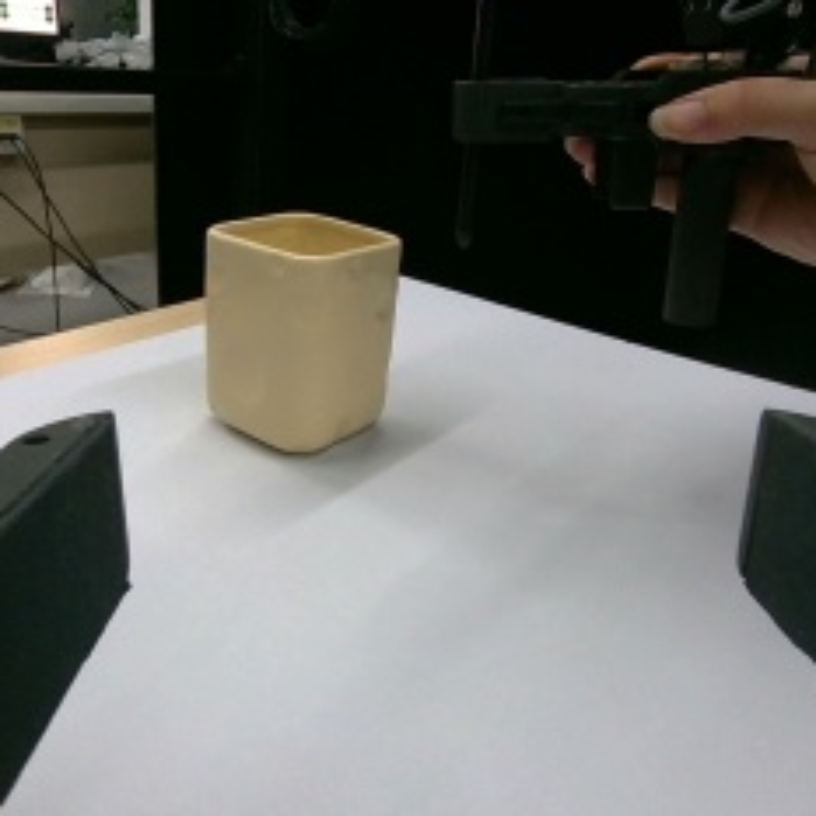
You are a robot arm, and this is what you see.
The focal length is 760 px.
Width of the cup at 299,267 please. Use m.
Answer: 0.098 m
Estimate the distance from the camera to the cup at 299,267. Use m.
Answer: 0.357 m
